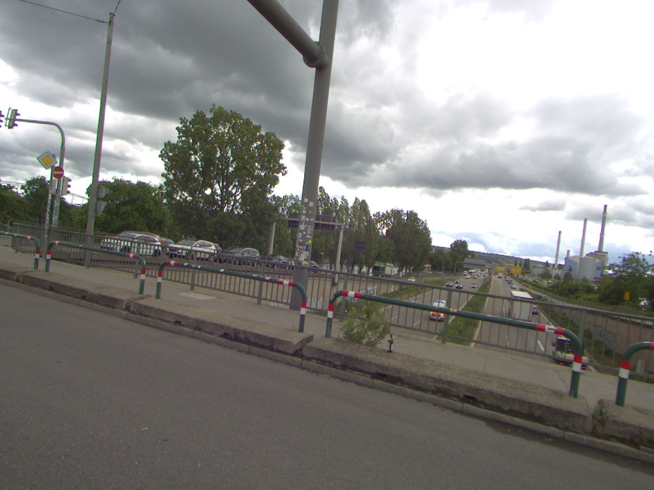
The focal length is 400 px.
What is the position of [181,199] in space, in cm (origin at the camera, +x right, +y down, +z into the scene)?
(-1917, -577, 5279)

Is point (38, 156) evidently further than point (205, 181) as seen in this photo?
No

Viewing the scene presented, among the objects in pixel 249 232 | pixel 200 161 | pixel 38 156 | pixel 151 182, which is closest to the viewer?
pixel 38 156

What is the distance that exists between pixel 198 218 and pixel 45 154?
4398 centimetres

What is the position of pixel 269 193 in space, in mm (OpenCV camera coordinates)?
(-7878, -6751, 55065)

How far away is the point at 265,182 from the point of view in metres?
51.5

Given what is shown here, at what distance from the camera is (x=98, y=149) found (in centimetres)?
2014

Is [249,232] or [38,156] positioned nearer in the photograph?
[38,156]

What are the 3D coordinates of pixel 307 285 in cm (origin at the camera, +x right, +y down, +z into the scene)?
(-45, 87, 903)

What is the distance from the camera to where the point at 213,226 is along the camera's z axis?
162ft

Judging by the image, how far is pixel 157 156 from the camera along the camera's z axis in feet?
162

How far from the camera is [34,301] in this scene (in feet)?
23.7

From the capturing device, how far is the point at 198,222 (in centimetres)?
5525

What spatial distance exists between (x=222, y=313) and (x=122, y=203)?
118 ft

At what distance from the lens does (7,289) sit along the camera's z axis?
26.3 feet

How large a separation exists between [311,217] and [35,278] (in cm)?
588

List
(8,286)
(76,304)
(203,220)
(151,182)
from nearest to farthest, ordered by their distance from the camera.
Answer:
(76,304)
(8,286)
(151,182)
(203,220)

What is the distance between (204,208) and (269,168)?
9.93 m

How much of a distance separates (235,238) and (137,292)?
1702 inches

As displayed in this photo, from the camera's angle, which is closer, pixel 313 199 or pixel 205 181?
pixel 313 199

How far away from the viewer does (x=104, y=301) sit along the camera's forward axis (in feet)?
23.4

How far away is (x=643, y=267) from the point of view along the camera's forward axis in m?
80.5

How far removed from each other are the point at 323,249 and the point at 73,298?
6889 centimetres
